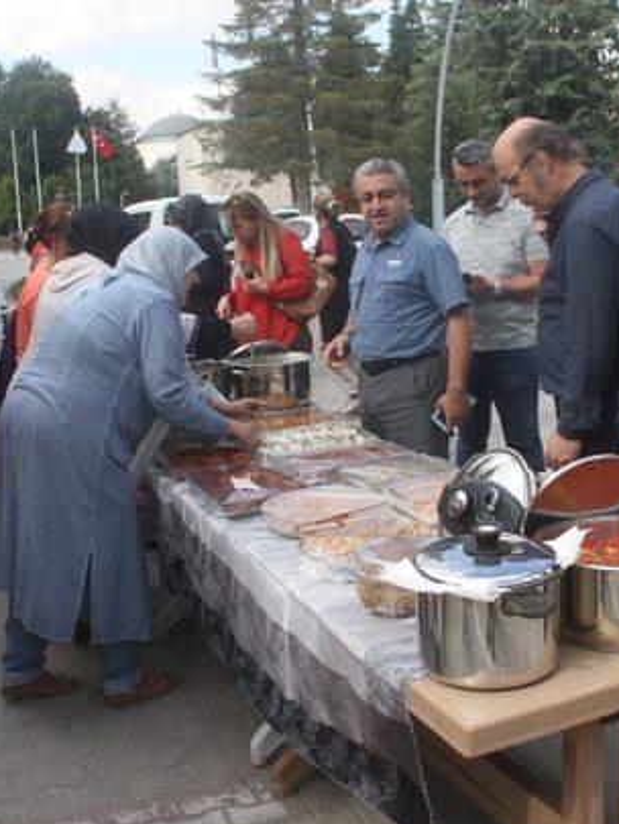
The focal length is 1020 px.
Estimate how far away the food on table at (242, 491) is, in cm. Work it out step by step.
Edges: (201, 493), (299, 485)
Real span ≈ 29.8 cm
Span in pixels = √((299 - 201)² + (493 - 485)²) = 98 px
Distance from the camera = focal length · real span / span in pixels = 1020 · 29.8 / 98 = 310.2 cm
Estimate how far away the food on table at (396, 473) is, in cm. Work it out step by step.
Edges: (340, 476), (450, 465)
Real span ≈ 34.7 cm
Span in pixels = √((450 - 340)² + (476 - 465)²) = 111 px
Distance from the camera = focal length · real span / span in pixels = 1020 · 34.7 / 111 = 318.9 cm
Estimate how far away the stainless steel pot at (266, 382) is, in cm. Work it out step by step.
Edges: (224, 377), (311, 377)
Real span ≈ 36.3 cm
Span in pixels = 311 - 224 = 87 px
Distance from the camera = focal length · real span / span in pixels = 1020 · 36.3 / 87 = 425.6 cm
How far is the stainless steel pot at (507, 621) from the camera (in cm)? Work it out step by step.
Edges: (487, 529), (487, 691)
Real span ≈ 27.8 cm
Span in pixels = 691 - 529 = 162 px
Distance from the camera = focal length · real span / span in pixels = 1020 · 27.8 / 162 = 175.0 cm
